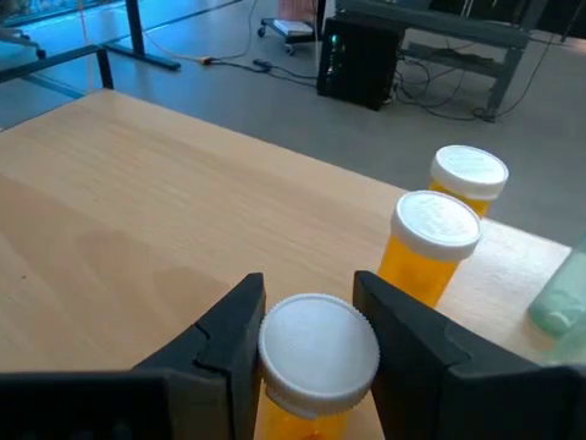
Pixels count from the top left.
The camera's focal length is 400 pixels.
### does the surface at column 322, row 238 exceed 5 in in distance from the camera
Yep.

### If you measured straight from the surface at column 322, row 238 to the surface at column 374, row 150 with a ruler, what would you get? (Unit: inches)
81.7 in.

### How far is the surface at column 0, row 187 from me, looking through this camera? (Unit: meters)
0.204 m.

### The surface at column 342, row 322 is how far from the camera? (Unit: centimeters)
8.4 cm.

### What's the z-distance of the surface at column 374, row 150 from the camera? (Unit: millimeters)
2193 mm.

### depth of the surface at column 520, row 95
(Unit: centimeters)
293.7 cm.

